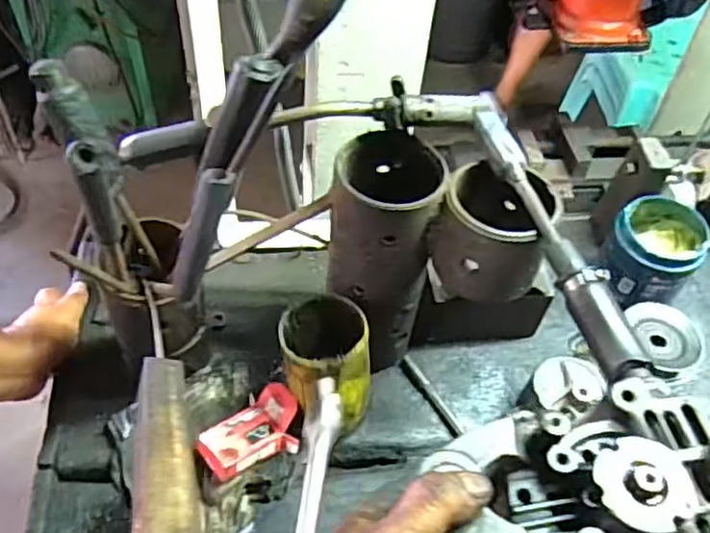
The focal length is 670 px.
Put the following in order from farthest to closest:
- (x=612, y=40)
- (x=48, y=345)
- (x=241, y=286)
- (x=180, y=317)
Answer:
(x=612, y=40)
(x=241, y=286)
(x=48, y=345)
(x=180, y=317)

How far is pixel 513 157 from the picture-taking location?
0.515 meters

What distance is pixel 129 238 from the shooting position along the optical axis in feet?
1.768

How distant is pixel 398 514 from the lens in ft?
0.963

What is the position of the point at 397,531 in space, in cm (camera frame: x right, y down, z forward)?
(1.8, 11.3, 28.8)

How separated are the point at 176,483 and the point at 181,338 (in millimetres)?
305

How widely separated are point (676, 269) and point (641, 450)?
0.407 m

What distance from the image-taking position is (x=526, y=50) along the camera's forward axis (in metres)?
2.063

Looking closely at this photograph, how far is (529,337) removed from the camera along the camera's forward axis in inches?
28.15

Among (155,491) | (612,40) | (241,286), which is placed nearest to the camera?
(155,491)

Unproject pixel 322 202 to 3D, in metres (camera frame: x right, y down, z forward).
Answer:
(-0.026, -0.053, 0.552)

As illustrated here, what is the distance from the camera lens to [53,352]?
2.028ft

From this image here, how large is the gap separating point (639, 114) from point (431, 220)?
1.320 m

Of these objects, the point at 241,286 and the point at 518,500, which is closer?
the point at 518,500

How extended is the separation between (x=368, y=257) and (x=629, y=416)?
0.244 meters

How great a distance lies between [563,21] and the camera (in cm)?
89.4

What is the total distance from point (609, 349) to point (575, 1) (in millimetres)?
619

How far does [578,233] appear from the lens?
813mm

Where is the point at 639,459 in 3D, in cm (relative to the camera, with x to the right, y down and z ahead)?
(13.5, 9.2, 32.0)

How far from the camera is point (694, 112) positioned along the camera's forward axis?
1201 millimetres

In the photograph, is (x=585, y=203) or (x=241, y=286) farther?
(x=585, y=203)

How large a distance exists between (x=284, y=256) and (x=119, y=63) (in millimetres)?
1429

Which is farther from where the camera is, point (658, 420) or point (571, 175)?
point (571, 175)
